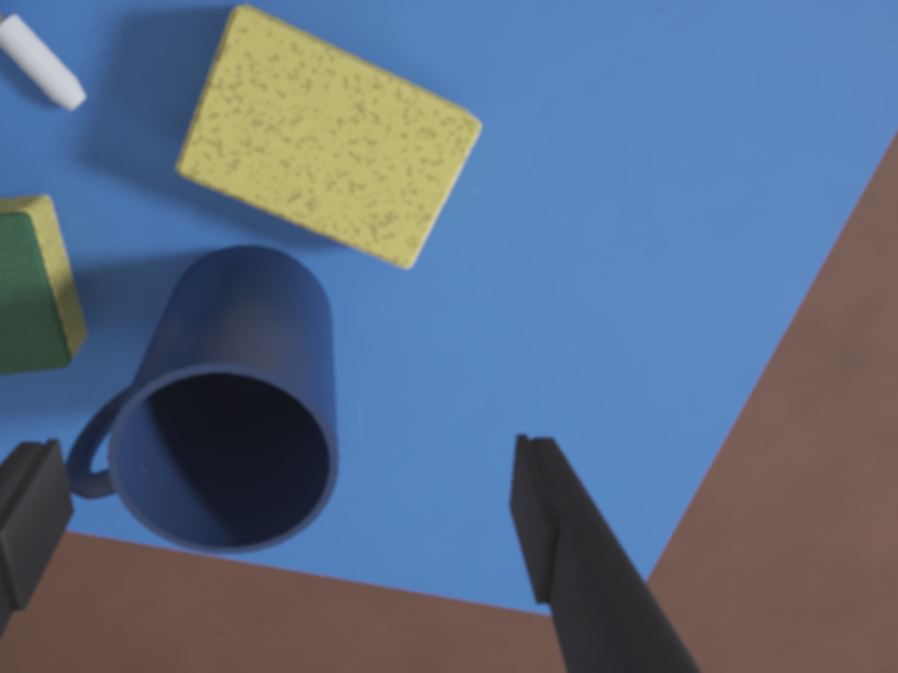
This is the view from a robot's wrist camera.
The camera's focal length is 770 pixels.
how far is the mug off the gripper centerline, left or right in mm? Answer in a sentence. Centering the tool tip on the mug calls for a sideways translation of 48 mm to the left.
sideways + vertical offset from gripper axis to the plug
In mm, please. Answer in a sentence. The gripper is lined up with the plug once it moves 112 mm to the left and 35 mm up.
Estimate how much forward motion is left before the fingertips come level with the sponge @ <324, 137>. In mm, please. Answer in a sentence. The fingertips would draw even with the sponge @ <324, 137> after a forward move of 200 mm.
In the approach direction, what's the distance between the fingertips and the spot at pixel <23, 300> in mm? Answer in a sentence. Projected onto the approach axis, the distance from the fingertips to the spot at pixel <23, 300> comes to 197 mm.
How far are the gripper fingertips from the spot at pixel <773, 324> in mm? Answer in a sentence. The gap from the gripper tips to the spot at pixel <773, 324> is around 336 mm.
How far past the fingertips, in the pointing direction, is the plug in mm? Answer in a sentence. Projected onto the approach axis, the distance from the fingertips to the plug comes to 218 mm.
